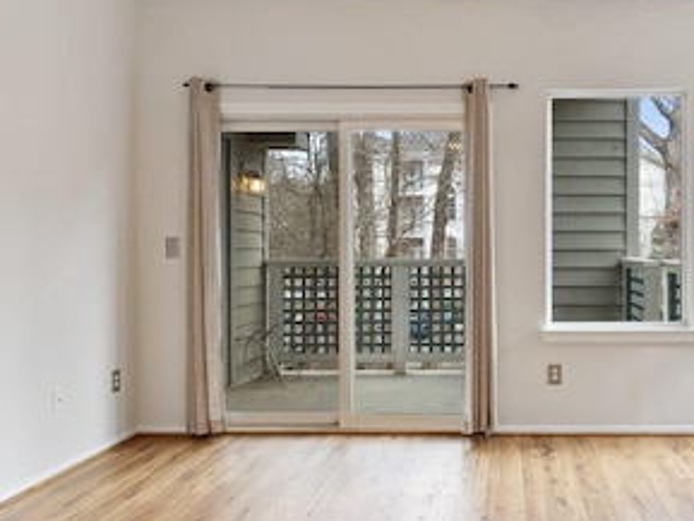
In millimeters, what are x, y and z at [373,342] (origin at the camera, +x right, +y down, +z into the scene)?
(198, 548, 5120)

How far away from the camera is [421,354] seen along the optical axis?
5.07 metres

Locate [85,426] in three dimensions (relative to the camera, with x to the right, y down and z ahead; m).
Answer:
(-1.47, 0.96, 4.65)

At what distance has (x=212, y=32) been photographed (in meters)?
5.16

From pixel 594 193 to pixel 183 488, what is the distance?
306 cm

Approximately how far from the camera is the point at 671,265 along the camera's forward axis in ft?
15.7

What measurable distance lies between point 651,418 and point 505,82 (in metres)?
2.38

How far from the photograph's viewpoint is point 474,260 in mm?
4793

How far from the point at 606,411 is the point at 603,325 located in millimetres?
563

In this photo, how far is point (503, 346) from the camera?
483 cm

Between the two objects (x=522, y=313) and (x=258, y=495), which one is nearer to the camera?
(x=258, y=495)

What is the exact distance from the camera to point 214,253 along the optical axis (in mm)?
5084

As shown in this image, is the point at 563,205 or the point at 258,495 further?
the point at 563,205

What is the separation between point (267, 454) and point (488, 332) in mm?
1531

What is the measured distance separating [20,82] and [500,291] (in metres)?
2.92

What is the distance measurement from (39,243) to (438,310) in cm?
236

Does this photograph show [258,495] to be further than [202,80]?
No

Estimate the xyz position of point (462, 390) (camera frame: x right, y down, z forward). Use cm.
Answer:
(78, 86, 498)

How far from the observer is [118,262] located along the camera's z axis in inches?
197

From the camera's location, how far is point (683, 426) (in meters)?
4.61

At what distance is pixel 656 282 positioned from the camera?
481 cm
